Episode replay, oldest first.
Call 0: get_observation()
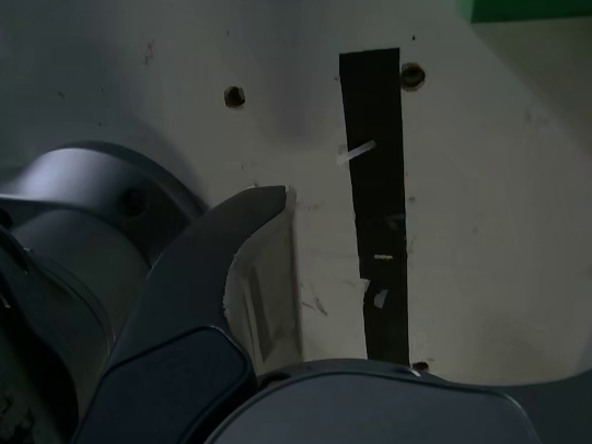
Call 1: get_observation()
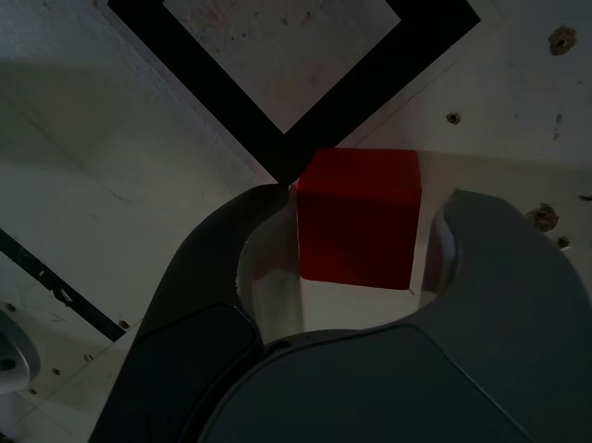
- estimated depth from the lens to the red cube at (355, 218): 11 centimetres
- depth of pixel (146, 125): 17 centimetres
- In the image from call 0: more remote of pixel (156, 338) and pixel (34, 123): pixel (34, 123)
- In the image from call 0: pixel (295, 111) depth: 16 centimetres
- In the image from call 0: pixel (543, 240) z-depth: 16 centimetres
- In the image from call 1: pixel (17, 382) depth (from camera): 30 centimetres
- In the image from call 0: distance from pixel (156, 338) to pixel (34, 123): 16 centimetres
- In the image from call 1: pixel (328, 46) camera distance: 13 centimetres
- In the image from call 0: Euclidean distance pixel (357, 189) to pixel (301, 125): 3 centimetres
